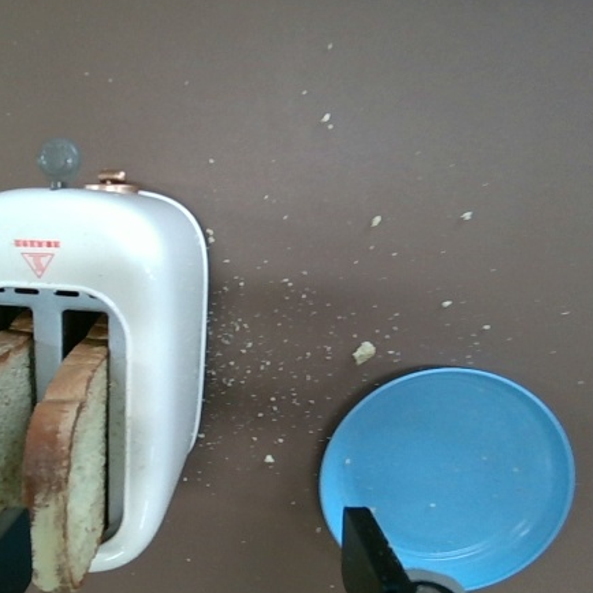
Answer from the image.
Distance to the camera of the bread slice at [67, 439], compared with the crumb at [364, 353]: closer.
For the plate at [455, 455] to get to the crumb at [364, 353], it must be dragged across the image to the left.
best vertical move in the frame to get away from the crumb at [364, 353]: down
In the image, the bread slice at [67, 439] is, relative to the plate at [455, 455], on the left.
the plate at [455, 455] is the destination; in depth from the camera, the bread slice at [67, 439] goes farther
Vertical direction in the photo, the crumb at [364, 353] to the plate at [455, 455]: down.
